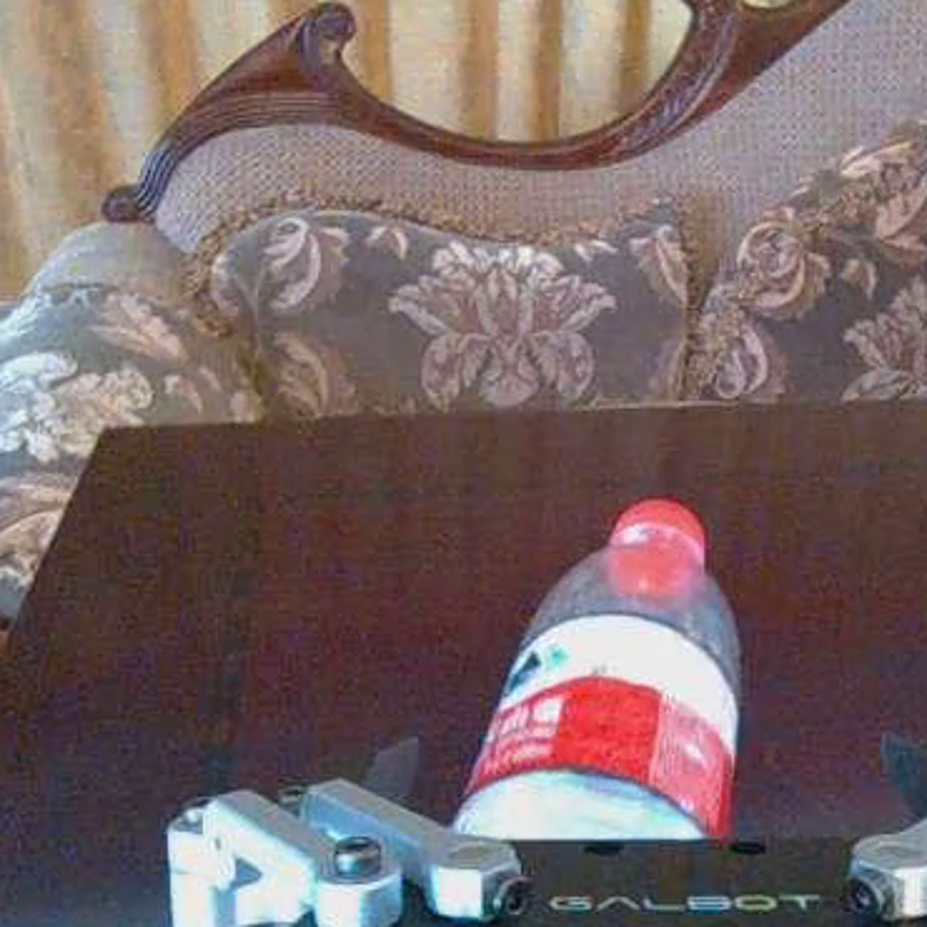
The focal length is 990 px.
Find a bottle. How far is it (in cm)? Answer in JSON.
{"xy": [612, 732], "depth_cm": 22.0}
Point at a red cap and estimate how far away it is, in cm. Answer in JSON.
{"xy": [662, 532], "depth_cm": 31.1}
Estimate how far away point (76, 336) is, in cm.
108.2
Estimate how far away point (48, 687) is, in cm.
31.2
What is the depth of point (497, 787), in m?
0.219
